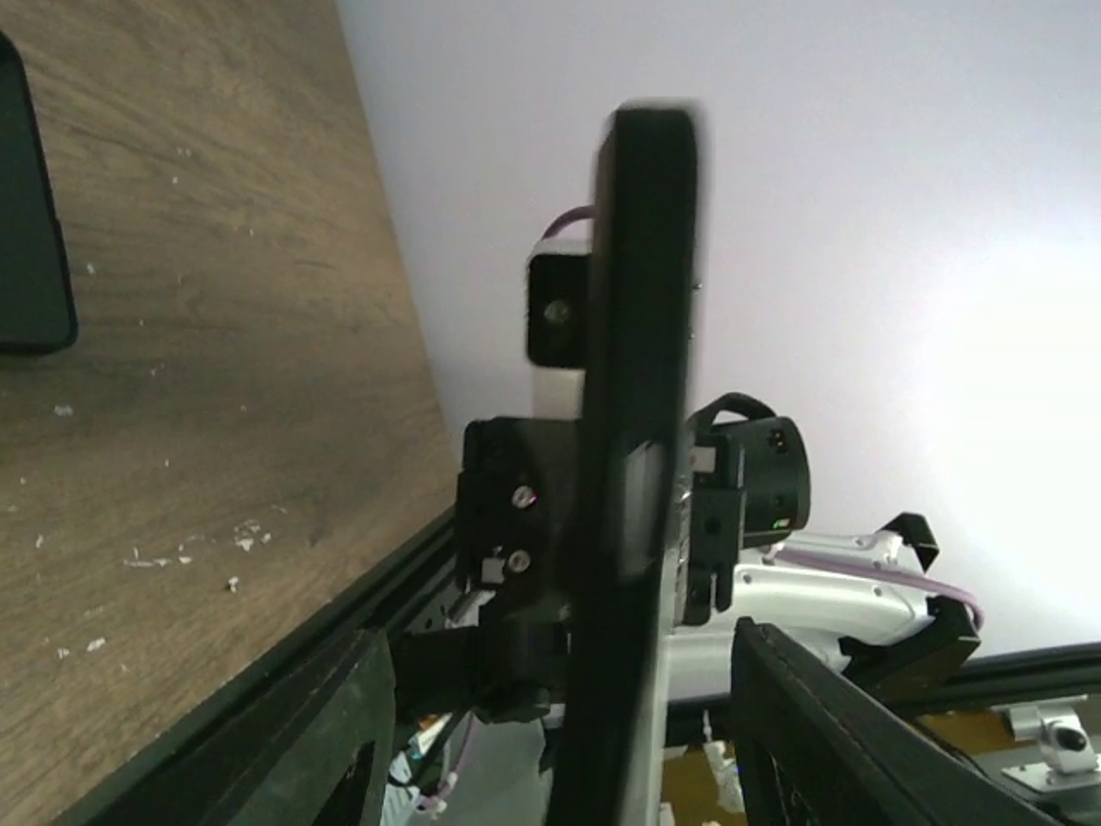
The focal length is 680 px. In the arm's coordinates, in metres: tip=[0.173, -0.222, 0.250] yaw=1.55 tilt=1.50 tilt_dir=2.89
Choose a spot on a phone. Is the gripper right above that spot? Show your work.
Phone: pixel (36, 288)
Where the gripper would land: (561, 664)
Error right in the image ≈ -0.020 m
Error up in the image ≈ 0.209 m
Image right, in the arm's axes = (cos(yaw), sin(yaw)) = (cos(1.55), sin(1.55)) = (0.021, 1.000)
Image up, in the arm's axes = (-sin(yaw), cos(yaw)) = (-1.000, 0.021)
Move = error right × image right + error up × image up = -0.020 × (0.021, 1.000) + 0.209 × (-1.000, 0.021) = (-0.209, -0.016) m
Target = tip + move = (0.173, -0.222) + (-0.209, -0.016) = (-0.036, -0.238) m
Distance to move = √((-0.209)² + (-0.016)²) = 0.210 m
Lined up (within 0.02 m)? 0.210 ≥ 0.02, so no
